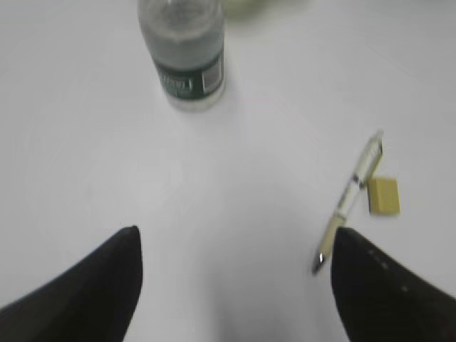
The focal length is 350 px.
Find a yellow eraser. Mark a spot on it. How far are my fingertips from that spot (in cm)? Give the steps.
Where the fingertips would meet: at (235, 261), depth ≈ 12.0 cm
Yellow eraser: at (383, 196), depth ≈ 29.2 cm
Ahead = object depth - fingertip depth = 29.2 - 12.0 = 17.2 cm
Right of the fingertips ≈ 12.6 cm
Down from the fingertips ≈ -0.4 cm
Straight-line distance = √(ahead² + right² + down²) = √(17.2² + 12.6² + (-0.4)²) = 21.3 cm
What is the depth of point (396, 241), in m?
0.29
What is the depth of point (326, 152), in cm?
31.7
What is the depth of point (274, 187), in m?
0.31
